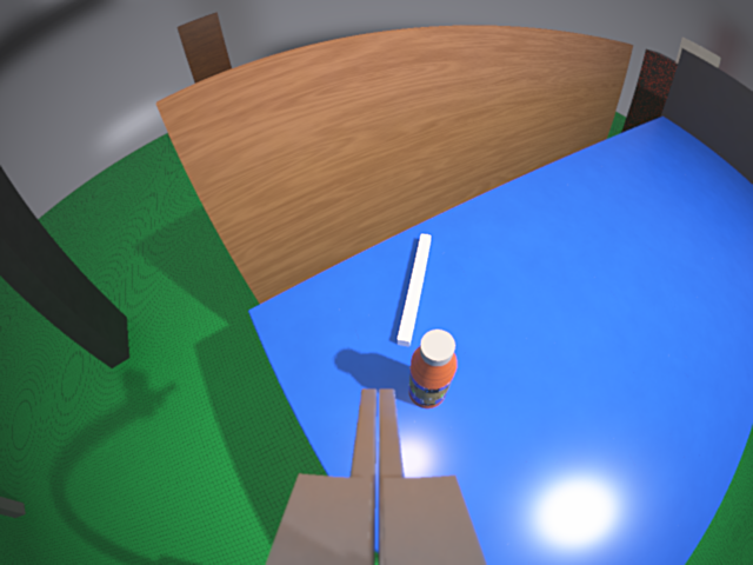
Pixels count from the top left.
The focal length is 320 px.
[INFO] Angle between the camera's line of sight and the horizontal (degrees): 53
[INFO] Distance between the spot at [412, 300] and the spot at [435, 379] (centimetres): 16.6
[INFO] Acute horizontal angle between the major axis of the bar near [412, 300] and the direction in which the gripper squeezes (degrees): 77
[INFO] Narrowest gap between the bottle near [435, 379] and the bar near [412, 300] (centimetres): 4.2
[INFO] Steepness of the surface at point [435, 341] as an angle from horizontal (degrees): 0
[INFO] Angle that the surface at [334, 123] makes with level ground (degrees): 90
